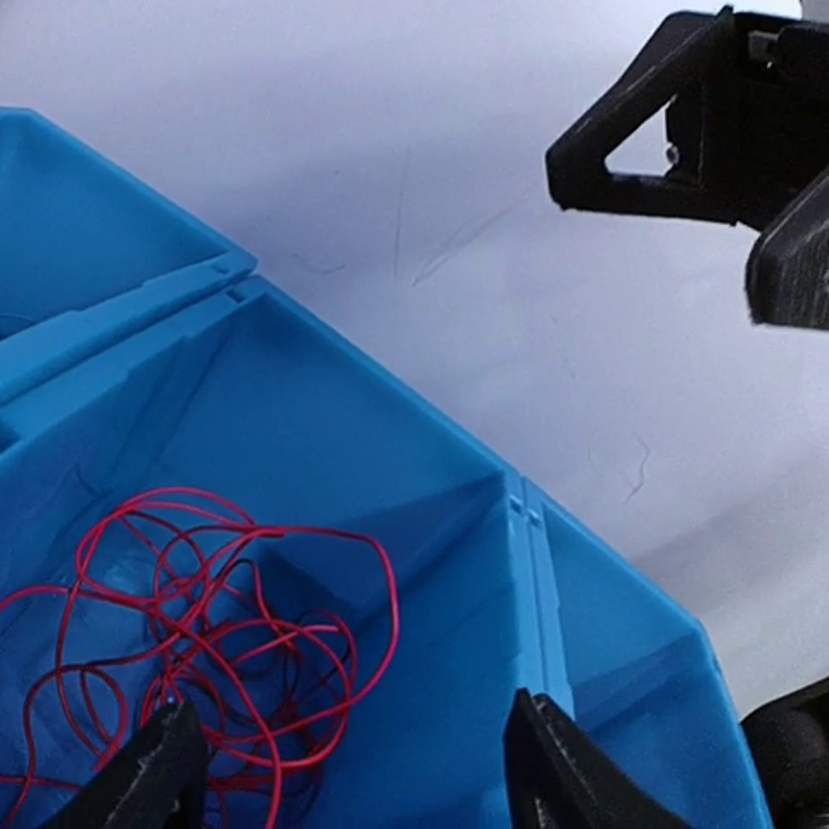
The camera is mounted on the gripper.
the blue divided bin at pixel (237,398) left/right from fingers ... 2 inches left
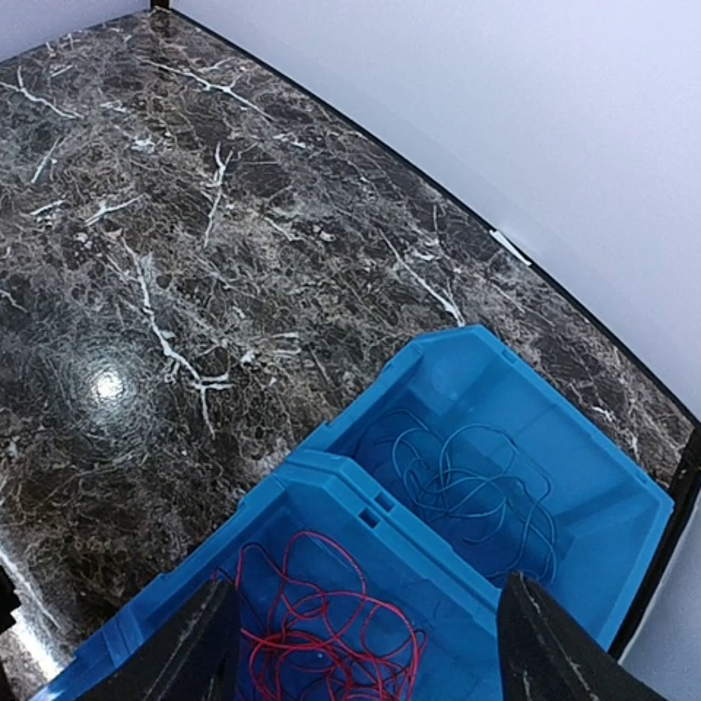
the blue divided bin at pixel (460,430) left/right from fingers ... 3 inches right
